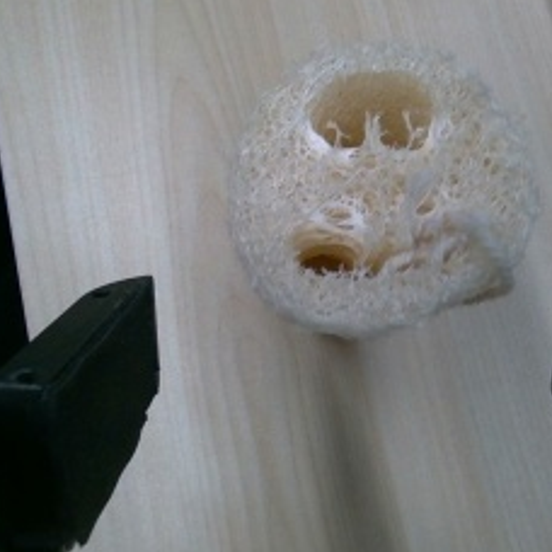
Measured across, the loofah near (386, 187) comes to 5.9cm.
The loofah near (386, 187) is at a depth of 10.2cm.
